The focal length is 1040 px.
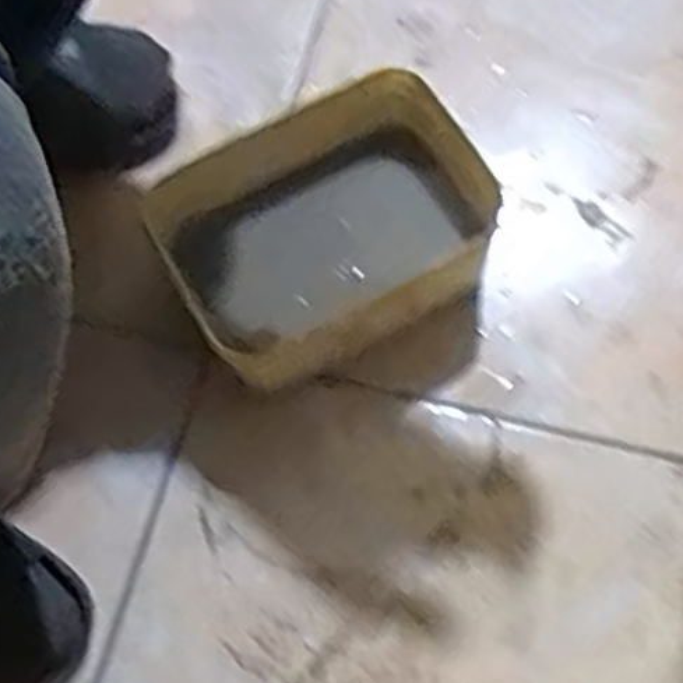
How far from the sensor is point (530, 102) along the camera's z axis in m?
0.750

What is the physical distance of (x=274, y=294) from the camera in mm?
662

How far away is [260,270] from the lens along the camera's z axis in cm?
66.5

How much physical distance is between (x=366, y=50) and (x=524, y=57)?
0.380 ft

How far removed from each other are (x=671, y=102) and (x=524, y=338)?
214 millimetres

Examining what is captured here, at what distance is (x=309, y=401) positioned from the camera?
26.20 inches

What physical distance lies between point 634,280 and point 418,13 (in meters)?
0.264

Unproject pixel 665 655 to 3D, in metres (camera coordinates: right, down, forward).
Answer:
(0.190, 0.185, 0.595)

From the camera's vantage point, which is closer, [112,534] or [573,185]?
[112,534]

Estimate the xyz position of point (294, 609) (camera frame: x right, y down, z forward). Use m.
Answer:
(-0.028, 0.160, 0.616)

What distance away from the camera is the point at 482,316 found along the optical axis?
0.689 m

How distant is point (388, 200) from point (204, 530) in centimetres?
23.7

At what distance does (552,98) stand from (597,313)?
17.1 centimetres

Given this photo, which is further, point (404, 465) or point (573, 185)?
point (573, 185)

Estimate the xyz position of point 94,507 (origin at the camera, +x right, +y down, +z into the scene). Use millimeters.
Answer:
(-151, 102, 645)

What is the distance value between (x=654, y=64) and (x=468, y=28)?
138 mm

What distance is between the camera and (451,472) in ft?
2.107

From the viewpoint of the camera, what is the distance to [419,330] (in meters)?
0.686

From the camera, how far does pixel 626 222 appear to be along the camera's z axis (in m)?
0.709

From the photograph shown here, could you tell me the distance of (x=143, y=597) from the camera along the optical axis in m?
0.623

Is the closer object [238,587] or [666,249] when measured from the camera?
[238,587]
